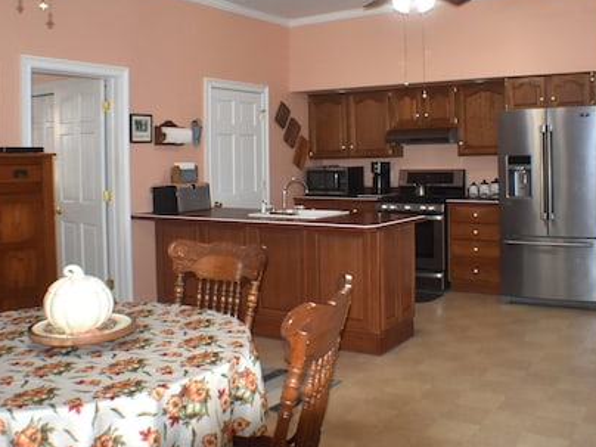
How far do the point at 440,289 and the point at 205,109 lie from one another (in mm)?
2809

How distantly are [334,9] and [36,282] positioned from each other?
13.0 ft

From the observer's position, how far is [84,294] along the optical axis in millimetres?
2015

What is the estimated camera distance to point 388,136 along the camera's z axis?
6.75m

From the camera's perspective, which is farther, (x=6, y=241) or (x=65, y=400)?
(x=6, y=241)

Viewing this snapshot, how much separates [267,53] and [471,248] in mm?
2876

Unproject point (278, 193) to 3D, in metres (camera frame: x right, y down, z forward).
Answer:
(-0.20, -0.32, 6.96)

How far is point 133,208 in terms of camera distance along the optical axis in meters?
5.48

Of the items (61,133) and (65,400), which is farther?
(61,133)

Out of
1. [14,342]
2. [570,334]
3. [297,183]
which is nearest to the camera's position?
[14,342]

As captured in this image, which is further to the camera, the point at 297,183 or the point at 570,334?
the point at 297,183

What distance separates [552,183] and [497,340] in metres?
1.58

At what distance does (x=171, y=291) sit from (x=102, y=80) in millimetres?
1798

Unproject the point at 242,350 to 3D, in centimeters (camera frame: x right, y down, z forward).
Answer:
(-16, 37, 198)

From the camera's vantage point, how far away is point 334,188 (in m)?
7.03

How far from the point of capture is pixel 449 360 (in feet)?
13.9

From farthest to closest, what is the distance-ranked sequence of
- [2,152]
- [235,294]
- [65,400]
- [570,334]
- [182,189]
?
1. [182,189]
2. [570,334]
3. [2,152]
4. [235,294]
5. [65,400]

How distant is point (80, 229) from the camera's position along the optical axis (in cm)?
566

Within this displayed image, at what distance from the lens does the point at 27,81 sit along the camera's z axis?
15.2 ft

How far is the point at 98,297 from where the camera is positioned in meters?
2.04

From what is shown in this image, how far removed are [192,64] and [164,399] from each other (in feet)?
15.2

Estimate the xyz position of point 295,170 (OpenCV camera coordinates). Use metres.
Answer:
(-0.02, -0.59, 7.21)

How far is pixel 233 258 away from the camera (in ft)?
9.13
